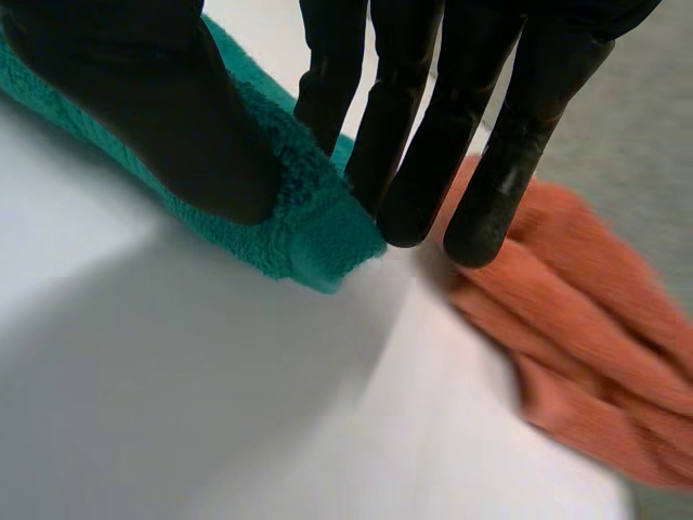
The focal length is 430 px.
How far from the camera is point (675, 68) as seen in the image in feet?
1.621

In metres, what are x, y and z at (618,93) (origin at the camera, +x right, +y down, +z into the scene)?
(0.343, -0.202, 0.525)

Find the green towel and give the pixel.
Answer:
[315, 232]

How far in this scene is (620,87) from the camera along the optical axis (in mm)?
522

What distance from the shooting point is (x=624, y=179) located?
1.854ft

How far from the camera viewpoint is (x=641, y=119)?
528 millimetres

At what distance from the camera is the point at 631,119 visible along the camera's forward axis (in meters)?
0.532

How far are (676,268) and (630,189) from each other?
134 millimetres

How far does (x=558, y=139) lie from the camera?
57.3 centimetres

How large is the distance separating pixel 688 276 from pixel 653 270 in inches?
1.70

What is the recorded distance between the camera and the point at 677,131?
520mm

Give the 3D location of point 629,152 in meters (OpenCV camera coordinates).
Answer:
(0.373, -0.136, 0.549)

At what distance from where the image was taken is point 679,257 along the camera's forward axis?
0.582 meters
